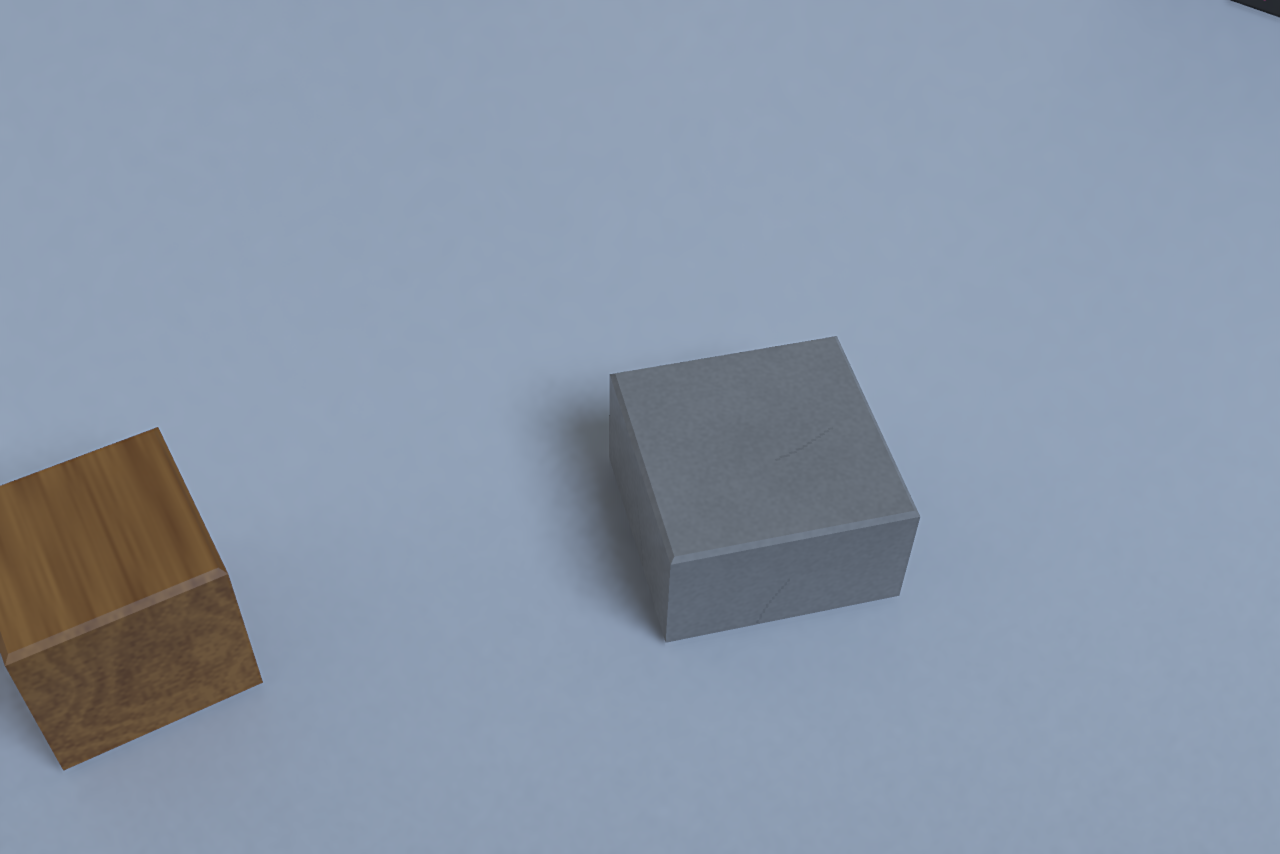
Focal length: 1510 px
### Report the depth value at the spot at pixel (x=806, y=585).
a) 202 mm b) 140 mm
a)

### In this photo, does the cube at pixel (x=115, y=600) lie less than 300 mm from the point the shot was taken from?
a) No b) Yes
b)

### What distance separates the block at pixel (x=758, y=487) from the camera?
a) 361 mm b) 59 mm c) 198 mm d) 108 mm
c)

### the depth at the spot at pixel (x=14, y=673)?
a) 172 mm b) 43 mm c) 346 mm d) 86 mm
a)

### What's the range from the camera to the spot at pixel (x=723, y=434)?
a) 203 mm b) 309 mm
a)

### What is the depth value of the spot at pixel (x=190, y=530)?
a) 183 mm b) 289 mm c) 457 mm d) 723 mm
a)

